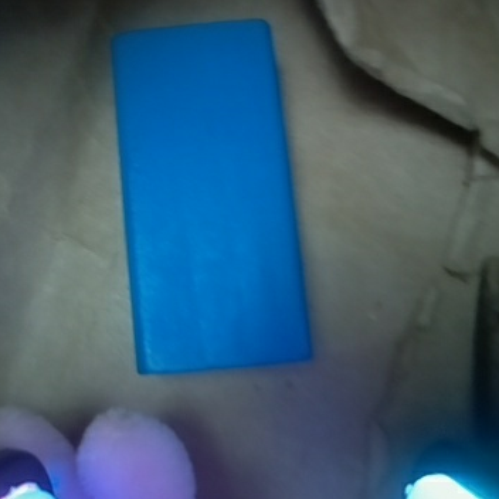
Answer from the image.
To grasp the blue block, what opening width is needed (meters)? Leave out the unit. 0.029
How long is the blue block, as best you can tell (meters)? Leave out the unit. 0.061
